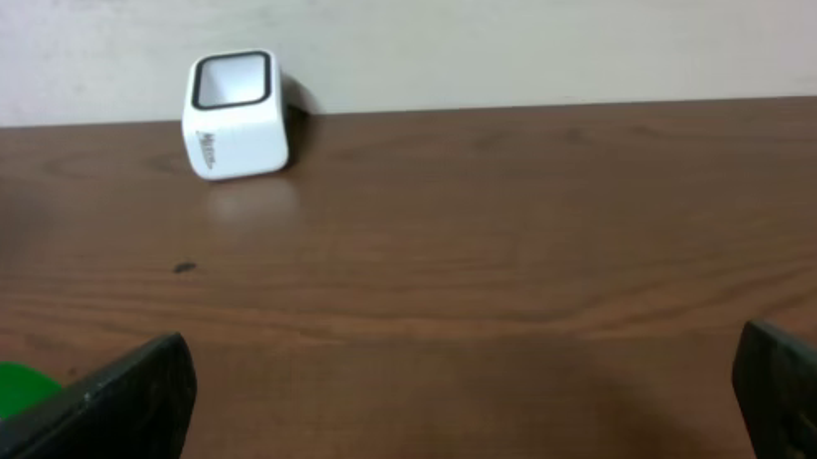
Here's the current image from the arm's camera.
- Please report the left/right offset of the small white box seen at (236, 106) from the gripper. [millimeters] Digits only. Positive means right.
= -196
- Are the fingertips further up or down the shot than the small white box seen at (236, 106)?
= down
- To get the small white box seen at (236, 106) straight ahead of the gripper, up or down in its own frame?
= down
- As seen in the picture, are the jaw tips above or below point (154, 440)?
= above
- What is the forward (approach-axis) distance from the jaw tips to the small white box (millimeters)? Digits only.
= 386
